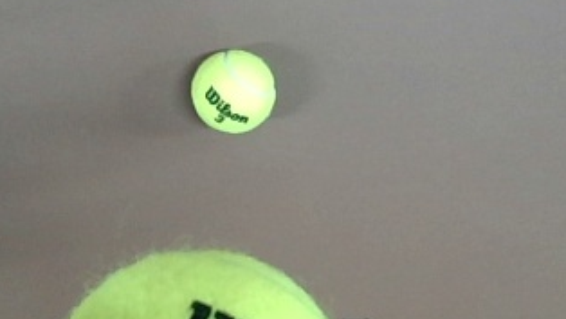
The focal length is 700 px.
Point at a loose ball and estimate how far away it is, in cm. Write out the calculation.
Pixel: (233, 92)
Endpoints: (190, 91), (276, 91)
Size in pixels = 276 − 190 = 86 px
True size ≈ 6.9 cm
Depth = focal length × true size / size in pixels = 700 × 6.9 / 86 = 56.2 cm
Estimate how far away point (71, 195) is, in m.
0.622
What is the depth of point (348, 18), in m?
0.590
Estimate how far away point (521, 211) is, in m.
0.644
